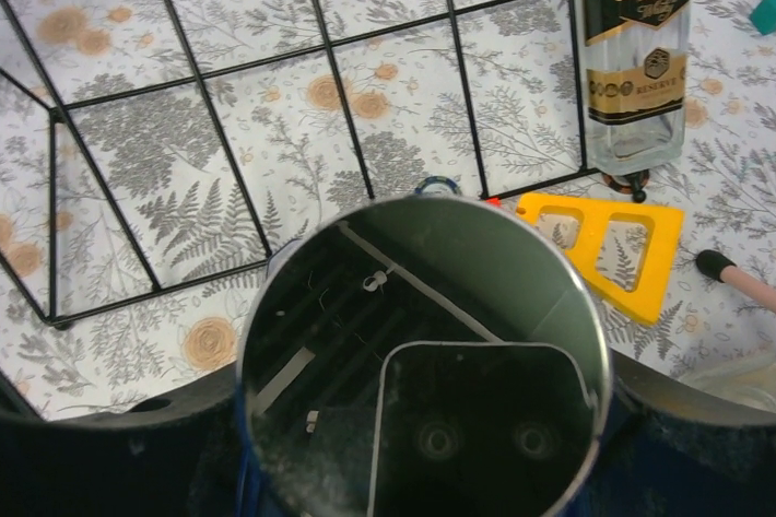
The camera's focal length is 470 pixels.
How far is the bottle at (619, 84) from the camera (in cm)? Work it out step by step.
Real span: about 6.9 cm
Opposite edges: (583, 84), (684, 84)
Span in the image = 684 - 583 = 101 px
Distance = focal length * real span / span in the image = 470 * 6.9 / 101 = 32.1 cm
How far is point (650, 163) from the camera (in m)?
0.360
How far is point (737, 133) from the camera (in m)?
0.409
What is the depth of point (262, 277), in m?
0.370
